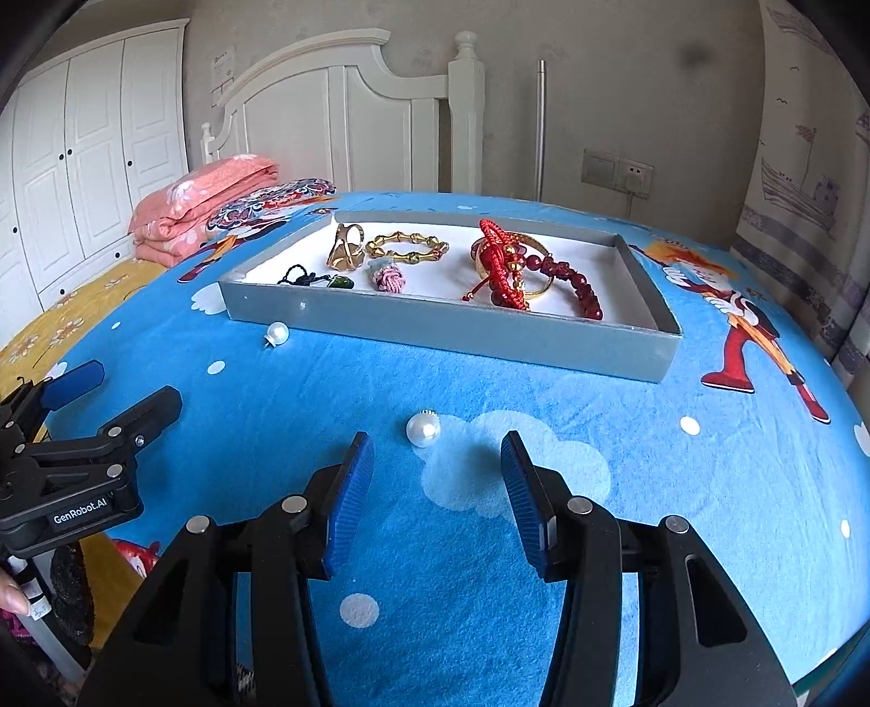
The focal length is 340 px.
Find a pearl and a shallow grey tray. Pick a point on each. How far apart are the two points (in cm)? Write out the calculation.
Pearl: pixel (424, 428), depth ≈ 12.8 cm
Shallow grey tray: pixel (548, 340), depth ≈ 15.7 cm
Difference in the image plane ≈ 6.9 cm
Depth difference = 15.7 - 12.8 = 2.9 cm
Straight-line distance = sqrt(difference in the image plane^2 + depth difference^2) = sqrt(6.9^2 + 2.9^2) = 7.5 cm
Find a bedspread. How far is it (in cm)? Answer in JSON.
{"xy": [451, 632], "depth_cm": 7.6}
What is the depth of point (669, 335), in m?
0.136
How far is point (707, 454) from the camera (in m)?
0.117
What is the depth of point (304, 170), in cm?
100.5
